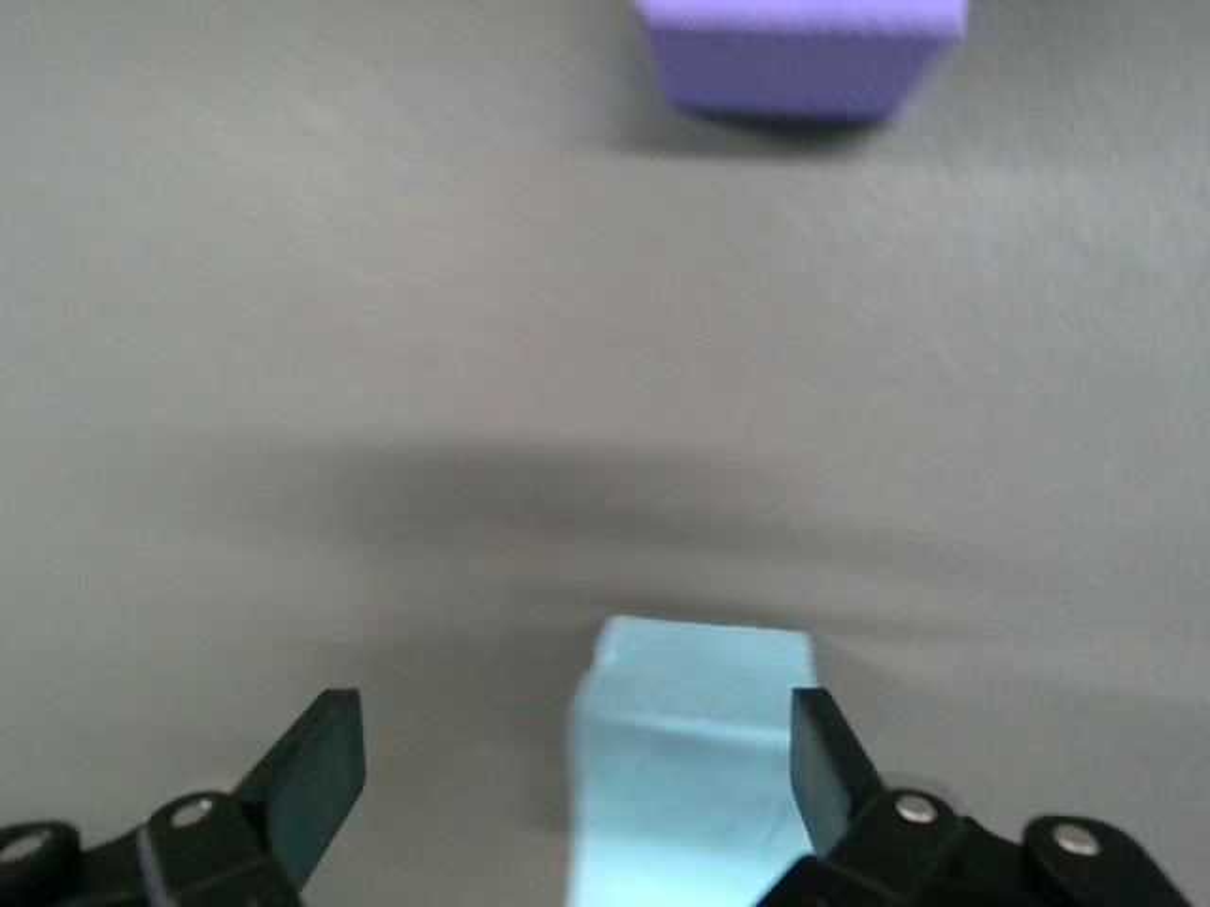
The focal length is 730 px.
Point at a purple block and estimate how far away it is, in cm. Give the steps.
Pixel: (795, 50)
Opposite edges: (653, 61), (938, 61)
Size in the image = 938 - 653 = 285 px
Real size: about 6.5 cm
Depth = focal length * real size / size in the image = 730 * 6.5 / 285 = 16.6 cm
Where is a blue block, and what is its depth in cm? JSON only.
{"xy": [689, 775], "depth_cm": 18.9}
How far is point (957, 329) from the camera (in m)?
0.199
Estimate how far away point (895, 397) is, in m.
0.204
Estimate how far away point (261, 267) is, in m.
0.229
